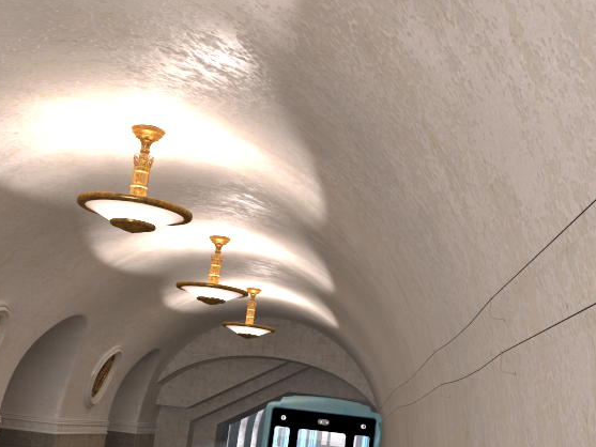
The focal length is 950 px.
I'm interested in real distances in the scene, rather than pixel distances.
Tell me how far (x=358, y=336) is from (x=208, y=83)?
9.52 m

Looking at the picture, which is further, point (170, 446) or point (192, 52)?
point (170, 446)

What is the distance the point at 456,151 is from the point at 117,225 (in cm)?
510

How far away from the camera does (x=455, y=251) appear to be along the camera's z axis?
4.81 m

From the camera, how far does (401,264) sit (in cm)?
706

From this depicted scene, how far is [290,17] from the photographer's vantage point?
489 cm

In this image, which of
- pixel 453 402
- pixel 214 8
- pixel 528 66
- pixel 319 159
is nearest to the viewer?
pixel 528 66

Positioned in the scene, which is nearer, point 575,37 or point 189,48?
point 575,37

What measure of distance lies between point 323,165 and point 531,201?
4.17m

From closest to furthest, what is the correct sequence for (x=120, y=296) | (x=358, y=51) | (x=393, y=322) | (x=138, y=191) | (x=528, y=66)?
(x=528, y=66) → (x=358, y=51) → (x=138, y=191) → (x=393, y=322) → (x=120, y=296)

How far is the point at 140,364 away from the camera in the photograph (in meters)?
21.6

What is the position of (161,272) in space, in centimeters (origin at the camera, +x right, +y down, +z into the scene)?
(-218, 78, 1539)

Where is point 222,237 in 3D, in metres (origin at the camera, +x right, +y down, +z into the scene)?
(-1.05, 0.20, 13.29)

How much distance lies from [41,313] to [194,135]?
5.79m

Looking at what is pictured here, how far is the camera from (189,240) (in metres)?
13.6

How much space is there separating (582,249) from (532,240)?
0.56m

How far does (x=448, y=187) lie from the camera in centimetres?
434

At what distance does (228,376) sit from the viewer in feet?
76.7

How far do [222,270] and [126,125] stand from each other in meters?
7.66

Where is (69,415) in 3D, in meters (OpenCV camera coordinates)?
(-3.92, 3.31, 16.55)

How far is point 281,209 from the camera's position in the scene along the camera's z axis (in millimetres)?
10247

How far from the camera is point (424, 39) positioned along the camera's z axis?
352 centimetres

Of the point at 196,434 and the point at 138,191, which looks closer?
the point at 138,191
